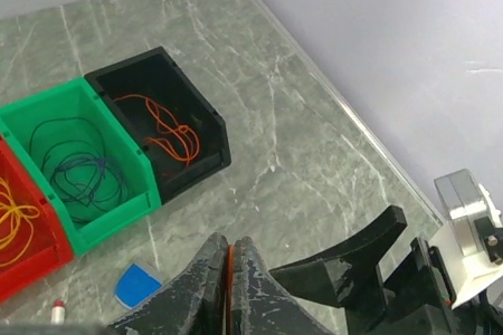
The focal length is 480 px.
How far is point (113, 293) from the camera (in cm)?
56.3
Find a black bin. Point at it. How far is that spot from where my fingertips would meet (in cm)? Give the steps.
Where the fingertips would meet: at (232, 241), depth ~ 14.9 cm
Black bin: at (146, 76), depth ~ 66.6 cm
Ahead = object depth - fingertip depth = 66.6 - 14.9 = 51.7 cm
Right of the fingertips ~ -14.0 cm
Down from the fingertips ~ -16.7 cm
Straight-line distance = sqrt(ahead**2 + right**2 + down**2) = sqrt(51.7**2 + (-14.0)**2 + (-16.7)**2) = 56.1 cm
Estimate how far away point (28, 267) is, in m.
0.50
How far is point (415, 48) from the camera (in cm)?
75.6
